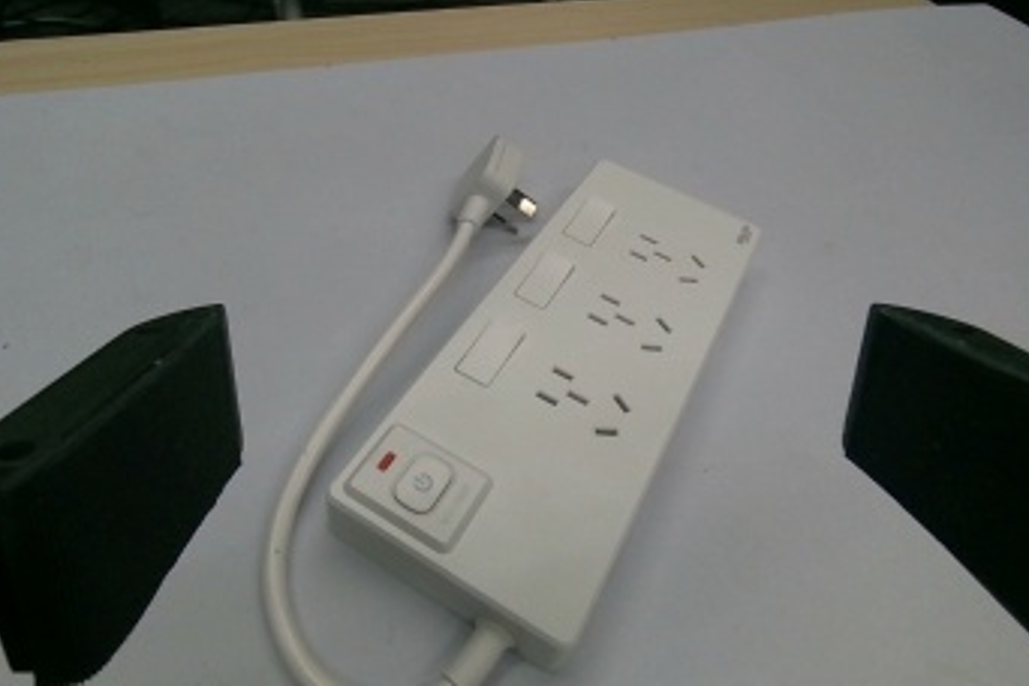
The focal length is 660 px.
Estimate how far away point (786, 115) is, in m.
0.412
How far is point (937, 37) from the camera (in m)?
0.523
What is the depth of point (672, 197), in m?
0.310
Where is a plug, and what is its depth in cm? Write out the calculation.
Pixel: (488, 191)
Endpoints: (470, 172), (531, 216)
Size in the image = sqrt((531 - 470)^2 + (216 - 172)^2) = 75 px
Actual size: about 3.6 cm
Distance from the camera = focal length * actual size / size in the image = 660 * 3.6 / 75 = 31.7 cm
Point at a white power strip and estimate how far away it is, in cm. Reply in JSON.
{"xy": [488, 491], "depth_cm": 20.5}
